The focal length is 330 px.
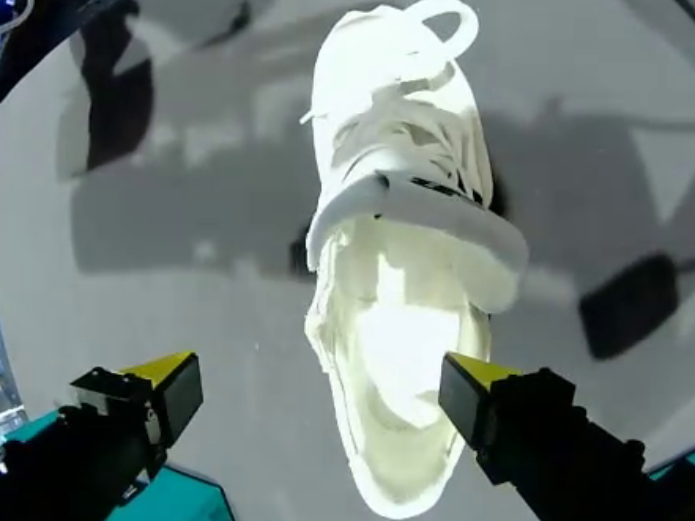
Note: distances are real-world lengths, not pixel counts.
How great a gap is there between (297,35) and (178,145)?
14.1cm

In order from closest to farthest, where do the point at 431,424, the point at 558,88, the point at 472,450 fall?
the point at 431,424 < the point at 558,88 < the point at 472,450

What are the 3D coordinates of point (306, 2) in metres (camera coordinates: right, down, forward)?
(-0.032, -0.216, 0.217)

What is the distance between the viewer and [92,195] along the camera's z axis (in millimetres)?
290

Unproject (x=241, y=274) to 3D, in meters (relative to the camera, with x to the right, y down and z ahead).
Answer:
(-0.084, 0.012, 0.258)

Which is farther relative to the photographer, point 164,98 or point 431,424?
point 164,98

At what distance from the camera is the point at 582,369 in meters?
0.211

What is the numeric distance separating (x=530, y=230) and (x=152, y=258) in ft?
1.053

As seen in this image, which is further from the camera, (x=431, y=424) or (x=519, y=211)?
(x=519, y=211)

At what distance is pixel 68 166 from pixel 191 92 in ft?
0.718

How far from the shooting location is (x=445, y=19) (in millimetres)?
198

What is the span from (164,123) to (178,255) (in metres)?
0.125

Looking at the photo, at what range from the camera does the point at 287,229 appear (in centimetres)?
24.5

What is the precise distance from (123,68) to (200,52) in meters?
0.118

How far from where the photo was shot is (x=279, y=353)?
0.260 meters

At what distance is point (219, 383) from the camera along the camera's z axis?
0.279 m

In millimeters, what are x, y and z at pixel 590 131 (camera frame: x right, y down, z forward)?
(184, -92, 187)

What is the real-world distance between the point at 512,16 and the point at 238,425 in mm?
432

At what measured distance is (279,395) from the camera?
26.6 centimetres

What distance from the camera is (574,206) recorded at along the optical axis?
19.9 centimetres

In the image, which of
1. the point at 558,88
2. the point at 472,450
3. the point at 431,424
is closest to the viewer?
the point at 431,424

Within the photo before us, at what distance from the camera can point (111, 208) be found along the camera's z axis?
284 mm
